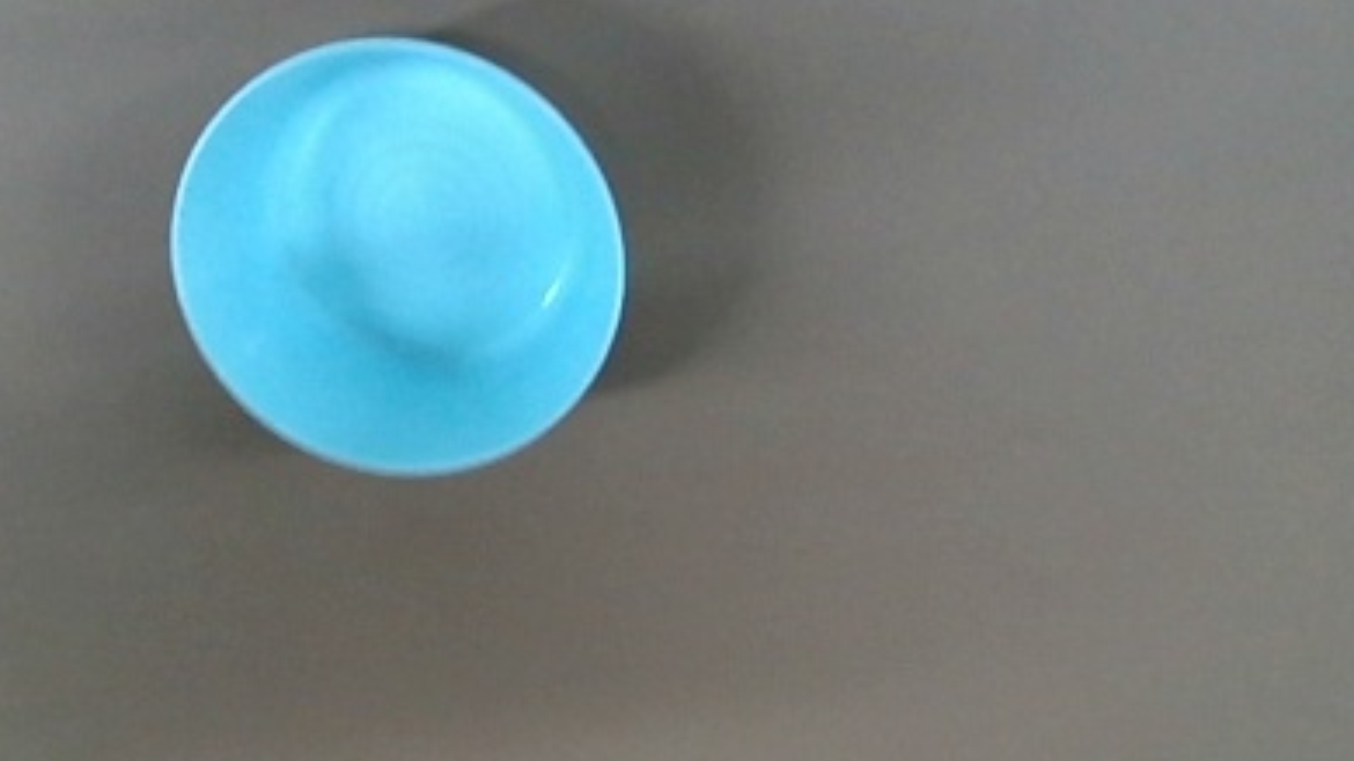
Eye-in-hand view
* **the blue bowl width across:** 12.1 cm.
* **the blue bowl observed depth:** 39.7 cm.
